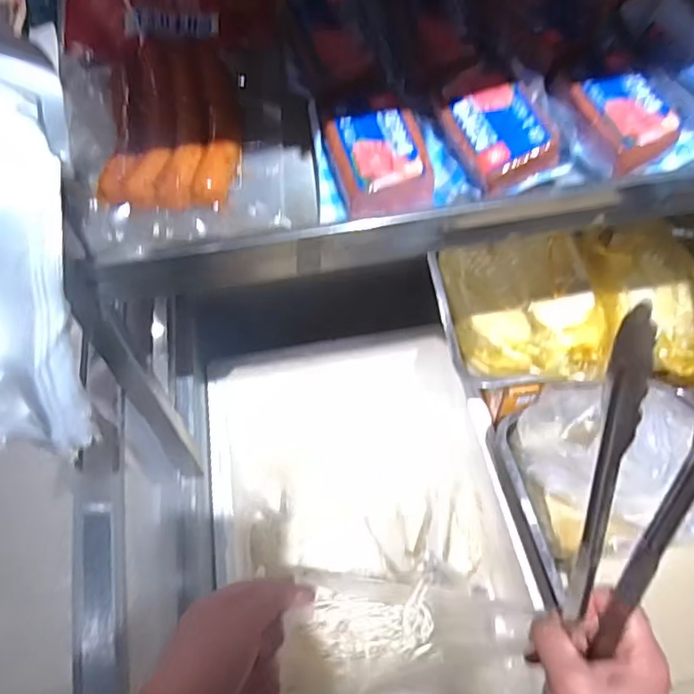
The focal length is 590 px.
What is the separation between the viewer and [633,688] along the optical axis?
35.7 cm

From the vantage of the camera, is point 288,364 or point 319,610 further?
point 288,364

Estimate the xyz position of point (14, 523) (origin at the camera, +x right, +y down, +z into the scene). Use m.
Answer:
(-0.841, 0.447, 1.482)

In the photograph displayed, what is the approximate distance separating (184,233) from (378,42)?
0.227 meters

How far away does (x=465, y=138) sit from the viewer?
0.459m

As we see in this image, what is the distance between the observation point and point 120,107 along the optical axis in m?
0.490

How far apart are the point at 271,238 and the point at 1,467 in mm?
1407

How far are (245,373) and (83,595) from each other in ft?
1.566

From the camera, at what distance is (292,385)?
0.970m

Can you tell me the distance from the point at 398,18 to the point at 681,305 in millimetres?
558

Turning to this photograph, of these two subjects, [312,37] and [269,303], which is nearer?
[312,37]

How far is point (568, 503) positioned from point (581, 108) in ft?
1.468

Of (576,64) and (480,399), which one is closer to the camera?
(576,64)

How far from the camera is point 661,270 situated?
0.820m

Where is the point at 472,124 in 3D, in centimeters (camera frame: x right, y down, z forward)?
(9.8, -17.5, 45.9)

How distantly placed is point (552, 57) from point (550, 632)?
17.46 inches

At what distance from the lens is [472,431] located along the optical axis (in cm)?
88.6

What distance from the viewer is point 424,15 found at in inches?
19.27

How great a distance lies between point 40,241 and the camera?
0.289 meters

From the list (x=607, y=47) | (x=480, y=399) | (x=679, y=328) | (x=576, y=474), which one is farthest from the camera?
(x=480, y=399)

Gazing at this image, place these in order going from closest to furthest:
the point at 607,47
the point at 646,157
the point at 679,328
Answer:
the point at 646,157 → the point at 607,47 → the point at 679,328

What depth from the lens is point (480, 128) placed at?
0.455m

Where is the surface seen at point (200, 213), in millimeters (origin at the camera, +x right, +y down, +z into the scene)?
(-116, -105, 464)
